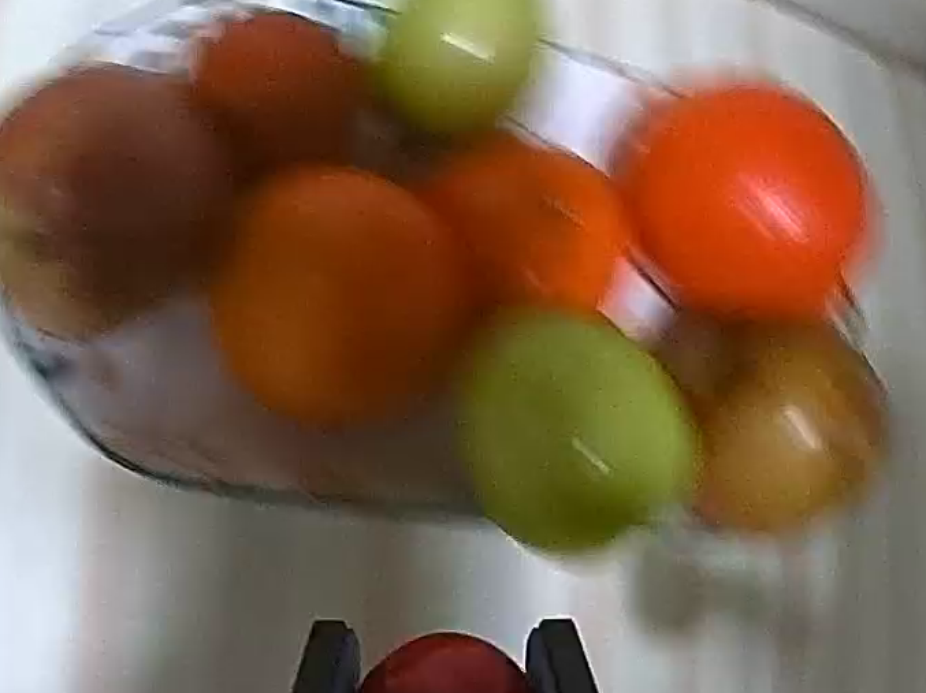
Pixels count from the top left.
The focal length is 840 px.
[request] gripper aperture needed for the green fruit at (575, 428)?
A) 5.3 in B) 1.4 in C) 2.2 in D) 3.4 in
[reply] C) 2.2 in
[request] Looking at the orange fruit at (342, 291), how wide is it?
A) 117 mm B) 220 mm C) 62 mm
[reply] C) 62 mm
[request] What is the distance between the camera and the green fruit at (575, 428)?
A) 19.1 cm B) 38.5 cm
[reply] A) 19.1 cm
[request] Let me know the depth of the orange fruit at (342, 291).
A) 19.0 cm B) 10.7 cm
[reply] A) 19.0 cm
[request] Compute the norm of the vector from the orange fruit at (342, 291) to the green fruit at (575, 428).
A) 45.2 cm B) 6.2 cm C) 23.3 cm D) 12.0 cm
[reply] B) 6.2 cm
